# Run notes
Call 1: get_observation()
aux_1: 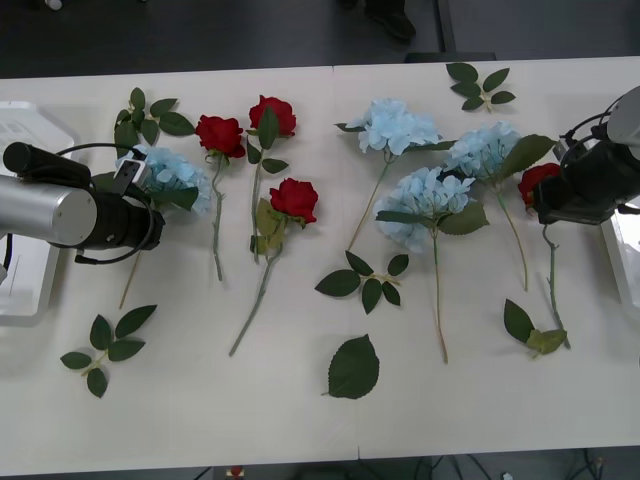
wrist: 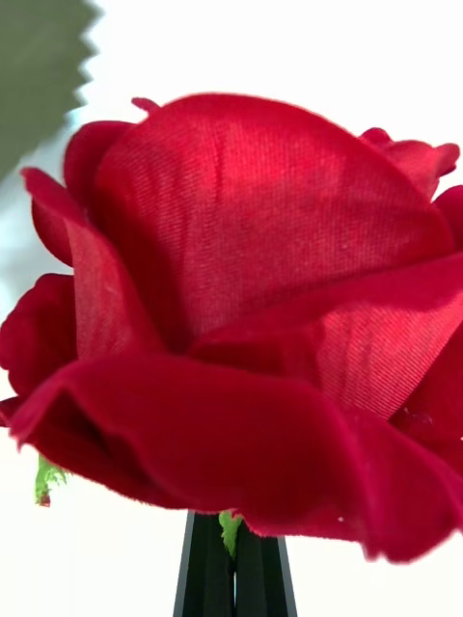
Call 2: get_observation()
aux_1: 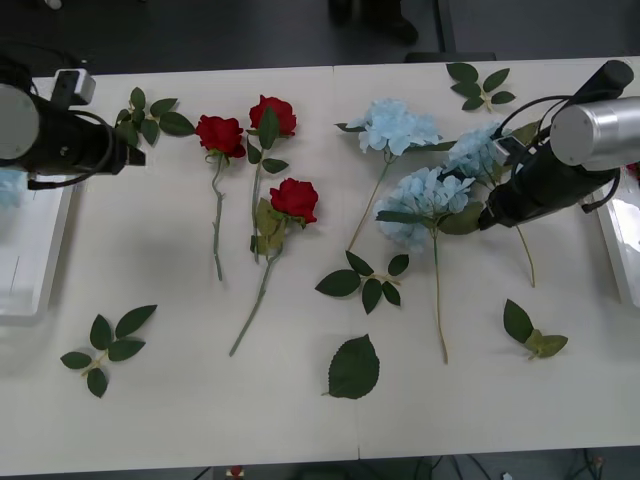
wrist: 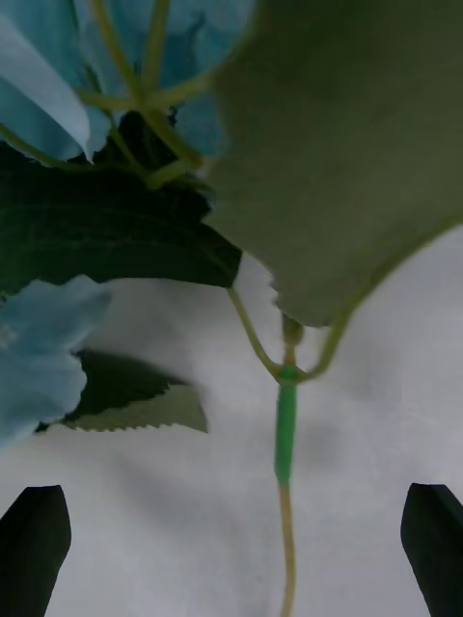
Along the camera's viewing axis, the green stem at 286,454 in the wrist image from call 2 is 13 centimetres out.
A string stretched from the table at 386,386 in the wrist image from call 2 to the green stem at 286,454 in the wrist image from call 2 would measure 4 centimetres.
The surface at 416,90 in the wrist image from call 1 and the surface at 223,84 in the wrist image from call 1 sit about 4 centimetres from each other.
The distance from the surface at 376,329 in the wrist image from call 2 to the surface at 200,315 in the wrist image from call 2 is 5 centimetres.
